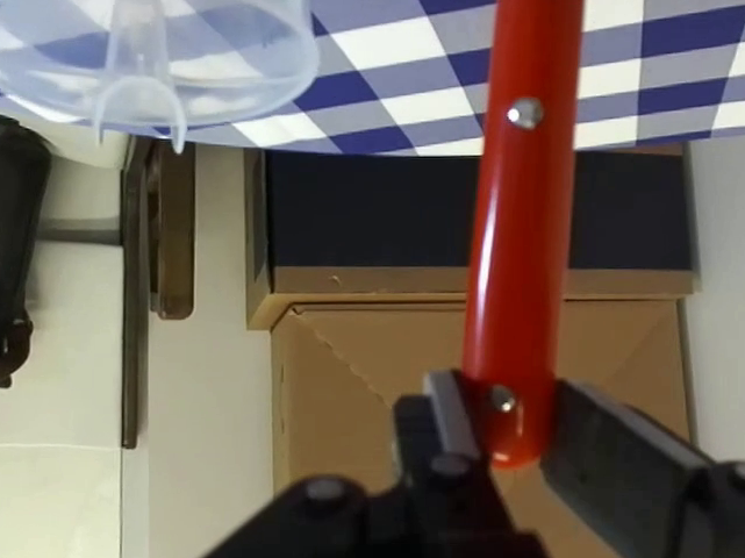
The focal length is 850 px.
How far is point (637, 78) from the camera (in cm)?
44.8
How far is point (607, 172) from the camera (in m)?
1.12
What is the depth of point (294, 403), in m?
1.09
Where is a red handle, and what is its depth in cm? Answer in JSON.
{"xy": [522, 217], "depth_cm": 15.3}
